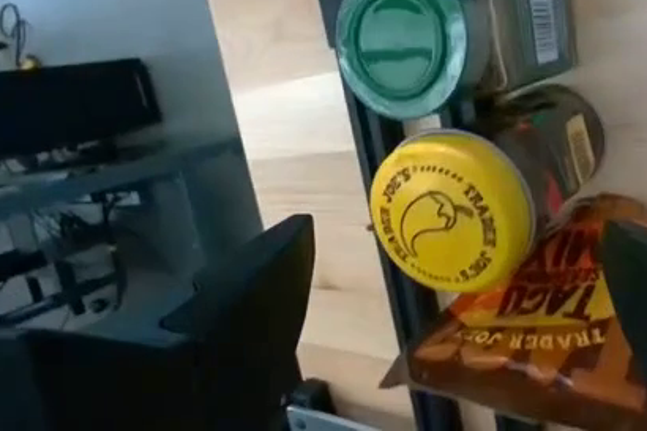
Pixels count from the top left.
(1) For the hand to aim right at the green-lidded jar seen at (448, 30), up or down according to its camera? Answer in a sentence.
Solution: To be aimed dead at the green-lidded jar seen at (448, 30), I should move in my camera view up.
(2) Would you say the yellow lid seen at (452, 210) is less than 0.02 m from the gripper's fingertips? Yes or no?
Solution: No
(3) What advance is still needed to bring the fingertips level with the green-lidded jar seen at (448, 30)? No need to be exact. Answer in a sentence.
Solution: To be level with the green-lidded jar seen at (448, 30), the gripper must still advance 0.04 m.
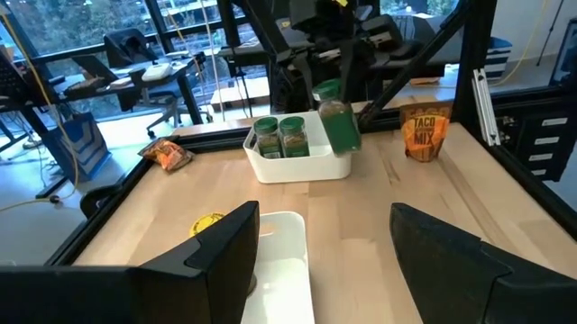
(4) For the hand to aim right at the green lid seen at (327, 90), up or down according to its camera? Answer in a sentence.
Solution: To be aimed dead at the green lid seen at (327, 90), I should move in my camera view up.
(5) Would you say the green-lidded jar seen at (293, 133) is less than 0.2 m from the gripper's fingertips? Yes or no?
Solution: No
(6) What advance is still needed to bring the fingertips level with the green lid seen at (327, 90)? No need to be exact. Answer in a sentence.
Solution: To be level with the green lid seen at (327, 90), the gripper must still advance 0.30 m.
